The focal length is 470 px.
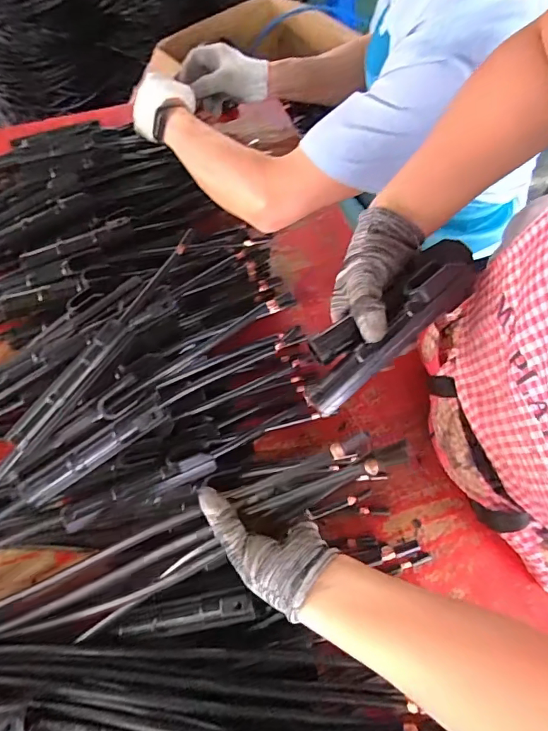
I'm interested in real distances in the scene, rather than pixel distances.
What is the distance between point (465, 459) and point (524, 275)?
22.8 centimetres

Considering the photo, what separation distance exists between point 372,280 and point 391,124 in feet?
0.77

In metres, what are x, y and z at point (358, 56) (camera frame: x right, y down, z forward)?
(0.136, -0.500, 0.755)

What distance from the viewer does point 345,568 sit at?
1.159 ft

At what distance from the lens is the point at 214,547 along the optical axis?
40.8 cm

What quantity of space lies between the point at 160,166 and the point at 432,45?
425mm

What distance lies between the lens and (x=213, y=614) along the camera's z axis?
447 mm

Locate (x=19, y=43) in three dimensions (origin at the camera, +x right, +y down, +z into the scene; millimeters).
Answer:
(-669, -846, 1225)

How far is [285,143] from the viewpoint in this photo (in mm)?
831

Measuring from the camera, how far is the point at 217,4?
1323 mm

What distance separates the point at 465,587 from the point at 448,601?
0.23 m

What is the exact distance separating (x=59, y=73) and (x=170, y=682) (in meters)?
1.49

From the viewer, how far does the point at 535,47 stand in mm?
360

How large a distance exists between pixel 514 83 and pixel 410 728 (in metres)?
0.54

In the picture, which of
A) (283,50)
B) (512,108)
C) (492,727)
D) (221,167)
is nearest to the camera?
(492,727)

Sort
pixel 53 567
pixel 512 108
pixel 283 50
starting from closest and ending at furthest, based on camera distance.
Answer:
pixel 512 108 < pixel 53 567 < pixel 283 50

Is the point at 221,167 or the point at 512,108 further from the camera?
the point at 221,167

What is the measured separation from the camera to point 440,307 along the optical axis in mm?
356

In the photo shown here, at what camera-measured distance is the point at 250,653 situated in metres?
0.45

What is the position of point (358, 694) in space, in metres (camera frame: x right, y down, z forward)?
(0.077, 0.298, 0.422)

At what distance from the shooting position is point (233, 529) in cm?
37.9

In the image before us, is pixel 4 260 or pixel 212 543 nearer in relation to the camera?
pixel 212 543

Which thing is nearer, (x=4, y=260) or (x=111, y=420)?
(x=111, y=420)
